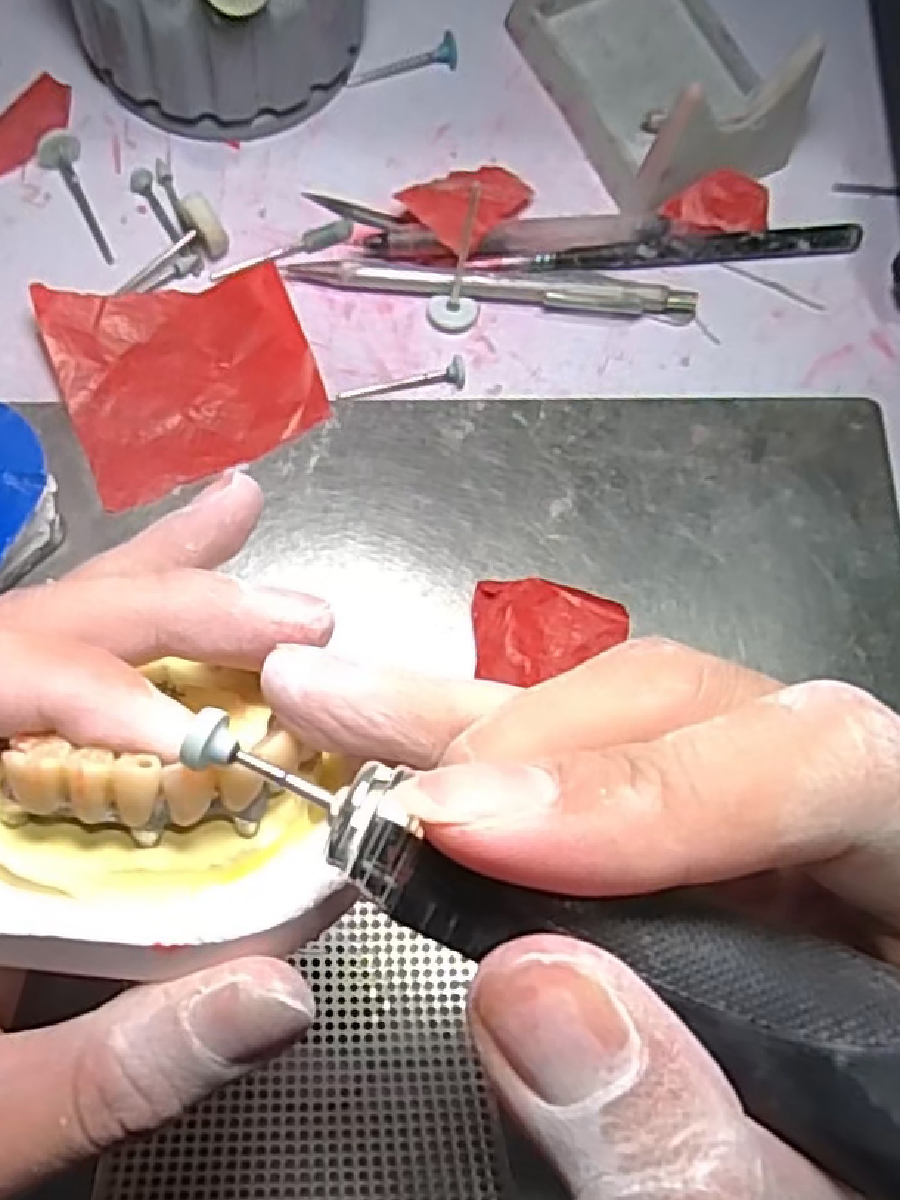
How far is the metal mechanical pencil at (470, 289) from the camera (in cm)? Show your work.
Edges: (283, 268), (696, 307)
Actual size across the line of sight ~ 14.3 cm
Size in the image = sqrt((696 - 283)**2 + (307 - 268)**2) = 415 px
Focal length ~ 870 px
Distance = focal length * actual size / size in the image = 870 * 14.3 / 415 = 30.0 cm
